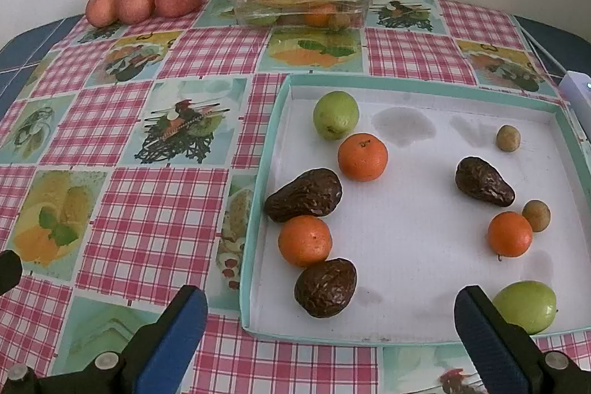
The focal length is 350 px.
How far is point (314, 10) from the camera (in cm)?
37.3
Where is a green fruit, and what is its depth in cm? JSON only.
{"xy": [525, 303], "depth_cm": 19.1}
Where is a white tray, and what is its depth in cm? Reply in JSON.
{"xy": [413, 235], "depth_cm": 25.2}
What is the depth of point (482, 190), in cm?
25.0
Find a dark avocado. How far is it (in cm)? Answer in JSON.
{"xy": [316, 191], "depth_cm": 23.5}
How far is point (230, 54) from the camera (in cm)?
36.5
